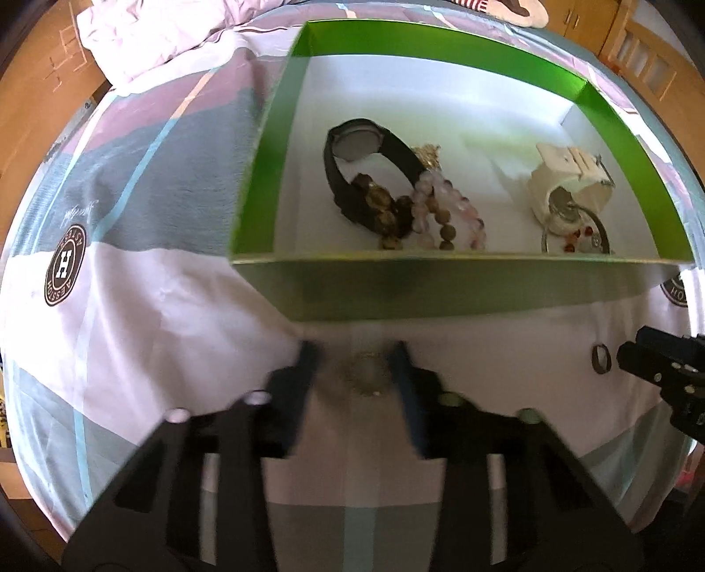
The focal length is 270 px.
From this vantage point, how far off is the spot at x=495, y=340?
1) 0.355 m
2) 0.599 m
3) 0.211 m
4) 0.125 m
4) 0.125 m
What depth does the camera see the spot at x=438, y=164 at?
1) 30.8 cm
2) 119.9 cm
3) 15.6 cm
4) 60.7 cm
3) 15.6 cm
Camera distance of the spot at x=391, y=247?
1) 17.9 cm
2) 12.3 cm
2) 12.3 cm
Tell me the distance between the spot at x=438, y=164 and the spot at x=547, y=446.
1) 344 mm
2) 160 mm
2) 160 mm
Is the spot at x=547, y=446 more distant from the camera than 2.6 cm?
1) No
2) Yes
2) Yes
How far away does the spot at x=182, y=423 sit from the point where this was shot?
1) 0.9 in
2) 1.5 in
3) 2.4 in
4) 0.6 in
3) 2.4 in
